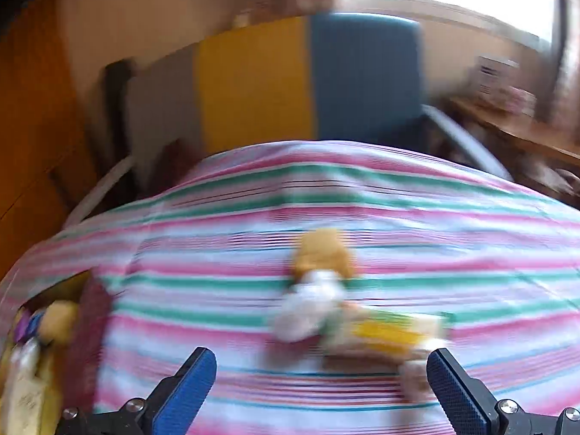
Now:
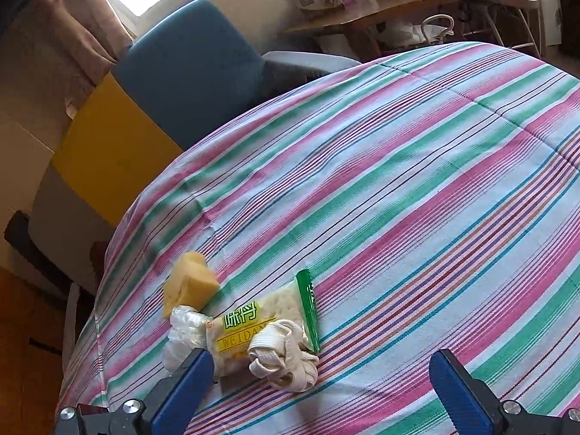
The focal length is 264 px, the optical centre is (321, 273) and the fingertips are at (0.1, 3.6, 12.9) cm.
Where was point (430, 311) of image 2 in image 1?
[516, 385]
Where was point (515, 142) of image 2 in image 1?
out of view
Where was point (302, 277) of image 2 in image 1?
[441, 317]
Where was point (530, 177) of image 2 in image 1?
out of view
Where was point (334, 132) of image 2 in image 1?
[487, 226]
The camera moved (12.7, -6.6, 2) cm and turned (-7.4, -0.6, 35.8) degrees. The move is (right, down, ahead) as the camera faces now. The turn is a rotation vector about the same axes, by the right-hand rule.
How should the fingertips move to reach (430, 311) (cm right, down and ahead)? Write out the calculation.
Same point in image 1: (516, 385)
Lens distortion: too large to triangulate
Estimated depth ≈ 16.3 cm
Right of the camera ≈ 7.2 cm
Down from the camera ≈ 2.5 cm
Offset = (right, down, depth) - fingertips = (7.2, 2.5, 16.3) - (0.1, 3.6, 12.9) = (7.1, -1.1, 3.4) cm
Between the fingers? no
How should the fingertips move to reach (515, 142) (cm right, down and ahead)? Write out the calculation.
Same point in image 1: out of view, so can't triangulate
Estimated depth ≈ 17.5 cm
Right of the camera ≈ 18.3 cm
Down from the camera ≈ -12.5 cm
Offset = (right, down, depth) - fingertips = (18.3, -12.5, 17.5) - (0.1, 3.6, 12.9) = (18.2, -16.1, 4.6) cm
Between the fingers? no
